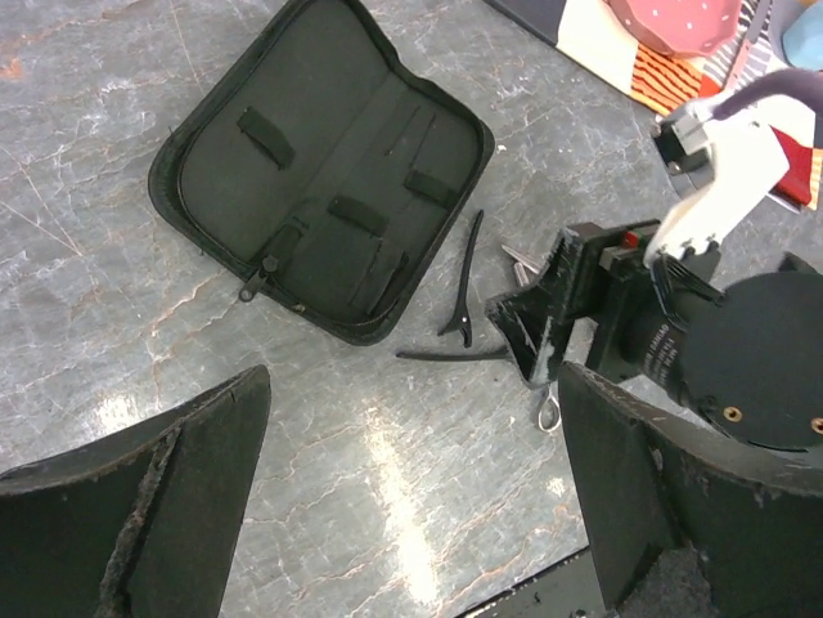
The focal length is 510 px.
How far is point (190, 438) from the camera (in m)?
0.10
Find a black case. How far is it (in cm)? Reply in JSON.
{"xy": [324, 170], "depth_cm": 37.4}
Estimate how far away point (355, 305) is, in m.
0.36
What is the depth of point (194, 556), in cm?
9.9
